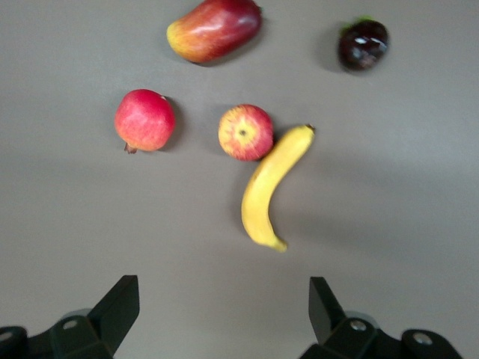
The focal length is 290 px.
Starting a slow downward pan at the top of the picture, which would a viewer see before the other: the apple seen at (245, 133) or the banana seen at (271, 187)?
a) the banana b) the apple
b
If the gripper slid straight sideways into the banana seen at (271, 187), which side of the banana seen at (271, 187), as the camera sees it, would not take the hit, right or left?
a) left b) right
b
